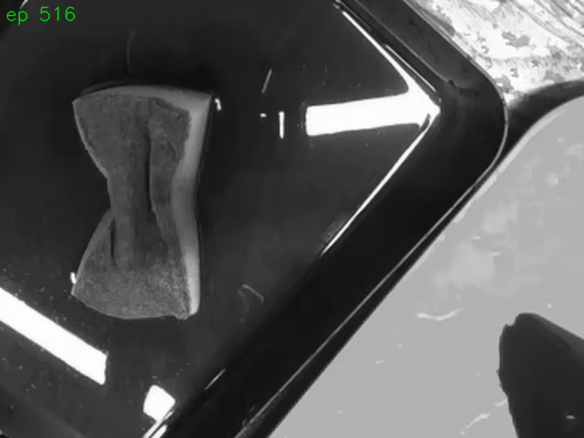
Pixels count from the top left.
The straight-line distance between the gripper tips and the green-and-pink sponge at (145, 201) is 12.1 cm.
